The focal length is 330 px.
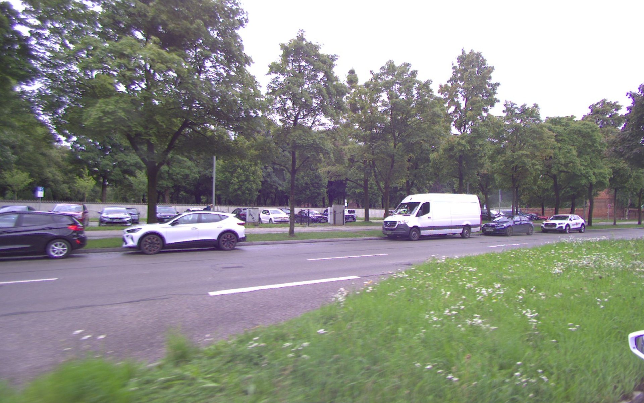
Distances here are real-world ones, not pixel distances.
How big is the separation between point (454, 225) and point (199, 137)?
1498 cm

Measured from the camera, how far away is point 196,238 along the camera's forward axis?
40.6 feet

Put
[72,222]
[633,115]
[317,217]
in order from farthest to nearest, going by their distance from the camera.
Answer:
1. [317,217]
2. [633,115]
3. [72,222]

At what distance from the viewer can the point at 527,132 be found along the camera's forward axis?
26961mm

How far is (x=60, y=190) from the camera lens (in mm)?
77018

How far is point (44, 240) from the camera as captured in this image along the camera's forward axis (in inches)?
404

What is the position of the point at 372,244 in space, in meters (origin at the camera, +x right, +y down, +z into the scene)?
(2.07, 1.70, 14.22)

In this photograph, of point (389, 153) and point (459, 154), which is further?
point (459, 154)

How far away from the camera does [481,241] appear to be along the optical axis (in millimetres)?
15662

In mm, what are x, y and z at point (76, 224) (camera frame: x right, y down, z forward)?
(-8132, 651, 10820)

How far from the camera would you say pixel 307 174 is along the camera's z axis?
50294 mm

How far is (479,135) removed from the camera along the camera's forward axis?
22.6 m

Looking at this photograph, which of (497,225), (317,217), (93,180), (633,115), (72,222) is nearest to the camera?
(72,222)

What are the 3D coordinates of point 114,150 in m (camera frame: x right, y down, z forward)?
(-28.75, -6.96, 45.29)

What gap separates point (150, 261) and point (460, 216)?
16919 mm

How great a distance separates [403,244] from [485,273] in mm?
8302

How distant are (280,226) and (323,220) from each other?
255 inches

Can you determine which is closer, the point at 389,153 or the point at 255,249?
the point at 255,249

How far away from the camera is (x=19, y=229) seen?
393 inches

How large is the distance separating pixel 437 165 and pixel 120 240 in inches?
909

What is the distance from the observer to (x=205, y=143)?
49.6ft

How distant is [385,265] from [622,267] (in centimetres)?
456
